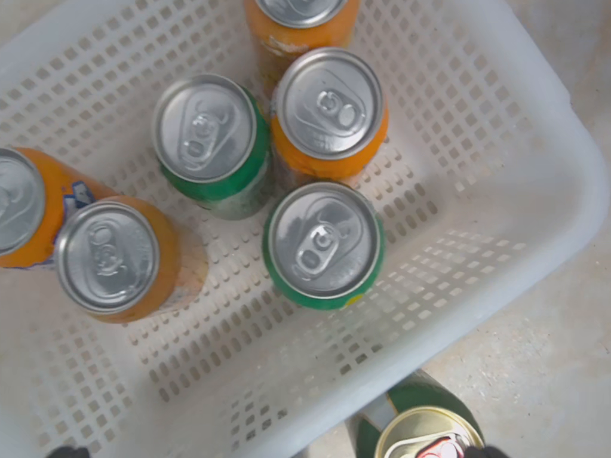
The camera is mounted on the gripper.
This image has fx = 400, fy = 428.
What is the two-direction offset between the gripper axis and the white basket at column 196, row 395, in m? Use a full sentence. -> To center the white basket at column 196, row 395 on the tool axis, the gripper moves 0.048m left and 0.156m down.
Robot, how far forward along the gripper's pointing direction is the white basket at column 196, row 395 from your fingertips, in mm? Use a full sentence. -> The fingertips would draw level with the white basket at column 196, row 395 after a forward move of 153mm.
